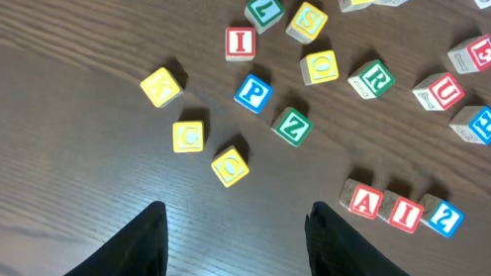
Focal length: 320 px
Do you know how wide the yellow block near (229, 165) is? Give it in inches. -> Something like 1.2 inches.
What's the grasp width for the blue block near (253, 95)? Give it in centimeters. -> Somewhere near 3.0 centimeters.
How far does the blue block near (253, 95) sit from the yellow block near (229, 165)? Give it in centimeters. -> My estimate is 7.6 centimeters.
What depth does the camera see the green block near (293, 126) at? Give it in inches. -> About 13.0 inches.
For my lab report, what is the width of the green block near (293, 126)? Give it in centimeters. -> Roughly 3.3 centimeters.
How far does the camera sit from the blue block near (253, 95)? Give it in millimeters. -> Around 328 millimeters.
